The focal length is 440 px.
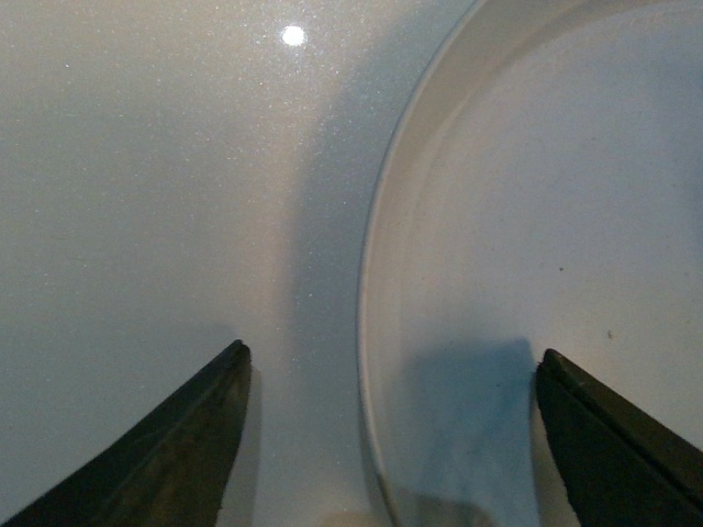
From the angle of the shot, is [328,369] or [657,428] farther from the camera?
[328,369]

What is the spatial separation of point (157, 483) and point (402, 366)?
54 millimetres

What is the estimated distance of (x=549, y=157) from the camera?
107mm

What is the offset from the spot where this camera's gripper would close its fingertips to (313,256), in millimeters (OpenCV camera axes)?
(-18, -24, 0)

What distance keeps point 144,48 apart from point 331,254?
6.8cm

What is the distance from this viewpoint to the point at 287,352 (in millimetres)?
100

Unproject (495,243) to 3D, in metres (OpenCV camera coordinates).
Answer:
(0.034, -0.006, 0.104)

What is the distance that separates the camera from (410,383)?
0.099 m

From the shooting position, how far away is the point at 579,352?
10.3cm

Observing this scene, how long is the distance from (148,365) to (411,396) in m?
0.061

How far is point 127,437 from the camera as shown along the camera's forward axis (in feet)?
0.227

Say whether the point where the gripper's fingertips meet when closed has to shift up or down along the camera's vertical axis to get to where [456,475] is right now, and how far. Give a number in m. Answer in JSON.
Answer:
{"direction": "down", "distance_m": 0.025}

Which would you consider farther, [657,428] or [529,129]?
[529,129]

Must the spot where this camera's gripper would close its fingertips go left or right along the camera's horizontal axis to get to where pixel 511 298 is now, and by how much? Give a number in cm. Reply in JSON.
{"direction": "right", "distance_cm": 2.9}

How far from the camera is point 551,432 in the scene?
9.3cm

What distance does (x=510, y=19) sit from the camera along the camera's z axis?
103 mm

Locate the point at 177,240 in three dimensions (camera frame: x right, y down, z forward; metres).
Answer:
(-0.041, -0.007, 0.102)

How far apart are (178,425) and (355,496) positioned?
45mm

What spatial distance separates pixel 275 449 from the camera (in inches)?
3.86

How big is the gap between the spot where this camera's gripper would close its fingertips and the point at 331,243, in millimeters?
31

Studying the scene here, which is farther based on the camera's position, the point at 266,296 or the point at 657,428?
the point at 266,296

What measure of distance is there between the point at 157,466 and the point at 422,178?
7.9cm

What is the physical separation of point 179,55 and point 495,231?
88 mm

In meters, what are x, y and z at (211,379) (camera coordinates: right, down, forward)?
(-0.027, 0.021, 0.086)

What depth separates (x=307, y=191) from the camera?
10.3cm
